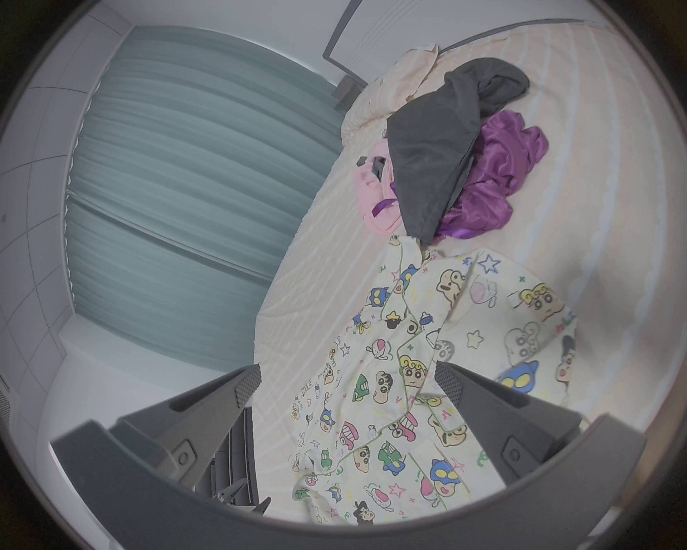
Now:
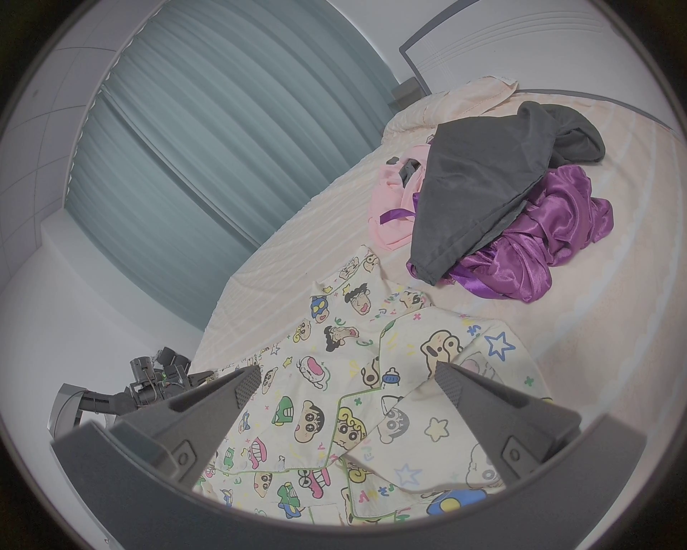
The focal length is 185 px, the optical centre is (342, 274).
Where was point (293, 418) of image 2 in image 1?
[369, 389]
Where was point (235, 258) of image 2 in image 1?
[250, 296]
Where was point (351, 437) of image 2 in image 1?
[417, 376]
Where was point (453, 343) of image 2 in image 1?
[457, 276]
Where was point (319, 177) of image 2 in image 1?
[300, 197]
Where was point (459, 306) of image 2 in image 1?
[454, 252]
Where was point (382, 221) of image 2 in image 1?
[375, 214]
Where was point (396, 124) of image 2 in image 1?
[349, 125]
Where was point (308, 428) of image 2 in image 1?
[382, 390]
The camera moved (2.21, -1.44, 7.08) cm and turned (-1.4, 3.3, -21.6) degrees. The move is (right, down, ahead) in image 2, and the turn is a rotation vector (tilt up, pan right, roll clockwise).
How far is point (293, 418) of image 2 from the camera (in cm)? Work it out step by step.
Same point in image 1: (369, 389)
Lens distortion: too large to triangulate
Depth by eye ≈ 21.0 cm
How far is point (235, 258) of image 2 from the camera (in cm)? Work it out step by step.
Same point in image 1: (250, 296)
Lens distortion: too large to triangulate
Depth by eye ≈ 158.4 cm
